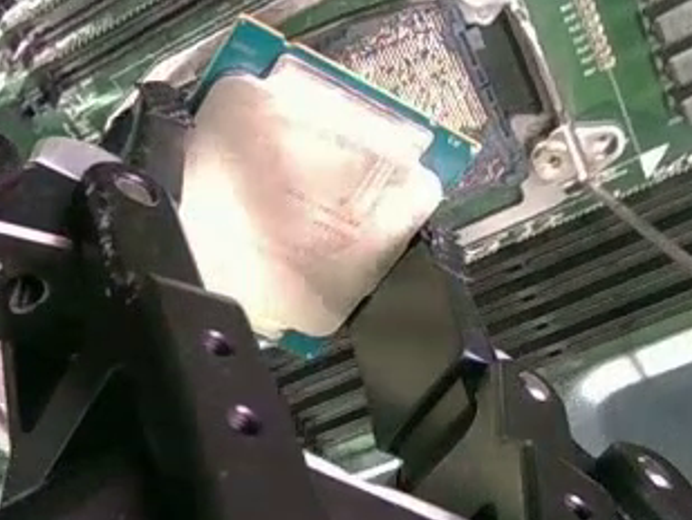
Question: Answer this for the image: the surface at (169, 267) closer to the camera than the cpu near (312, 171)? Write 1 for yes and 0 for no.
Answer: 1

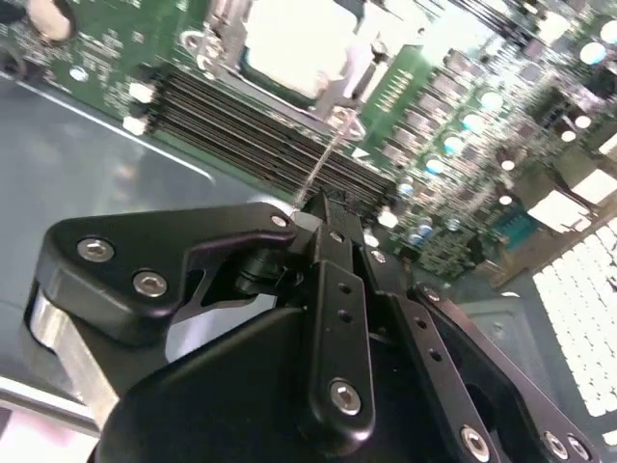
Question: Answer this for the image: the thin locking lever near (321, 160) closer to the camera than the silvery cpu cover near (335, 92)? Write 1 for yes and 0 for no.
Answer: 0

